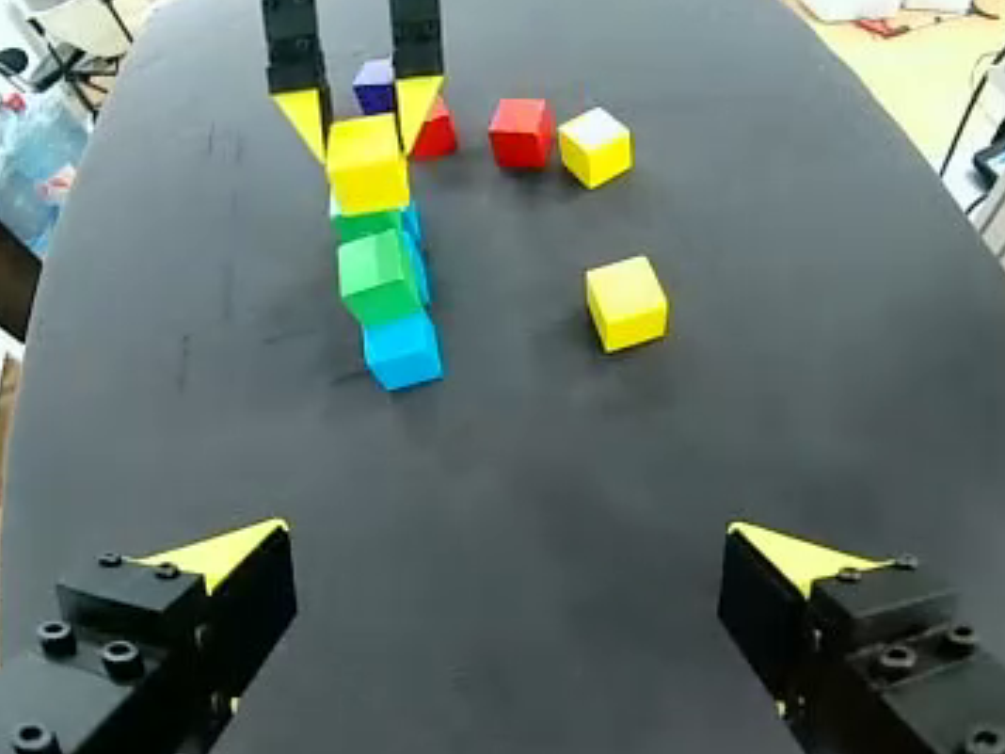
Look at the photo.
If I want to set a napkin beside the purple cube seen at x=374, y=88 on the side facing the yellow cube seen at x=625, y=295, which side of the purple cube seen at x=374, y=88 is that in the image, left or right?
Right
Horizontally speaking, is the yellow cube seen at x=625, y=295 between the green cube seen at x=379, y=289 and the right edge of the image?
Yes
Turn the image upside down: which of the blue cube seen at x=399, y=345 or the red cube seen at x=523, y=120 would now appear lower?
The red cube
